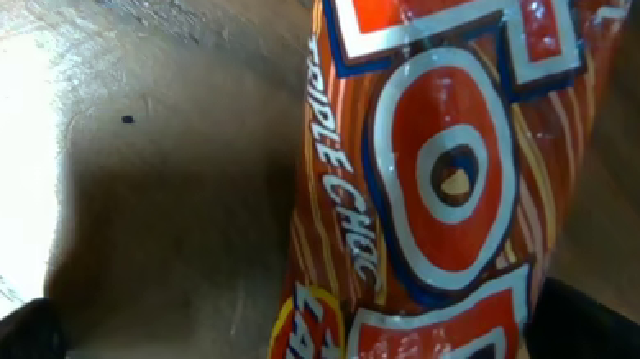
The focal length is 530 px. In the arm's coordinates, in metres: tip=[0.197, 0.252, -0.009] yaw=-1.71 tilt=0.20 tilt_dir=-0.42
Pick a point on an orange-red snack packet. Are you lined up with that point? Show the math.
Orange-red snack packet: pixel (447, 146)
Going straight down, the gripper lands at: (276, 339)
Error right in the image ≈ 0.018 m
Error up in the image ≈ 0.041 m
Image right, in the arm's axes = (cos(yaw), sin(yaw)) = (cos(-1.71), sin(-1.71)) = (-0.139, -0.990)
Image up, in the arm's axes = (-sin(yaw), cos(yaw)) = (0.990, -0.139)
Move = error right × image right + error up × image up = 0.018 × (-0.139, -0.990) + 0.041 × (0.990, -0.139) = (0.038, -0.024) m
Target = tip + move = (0.197, 0.252) + (0.038, -0.024) = (0.235, 0.228) m
Length of the move = √(0.038² + (-0.024)²) = 0.045 m
Lined up (within 0.02 m)? 0.045 ≥ 0.02, so no
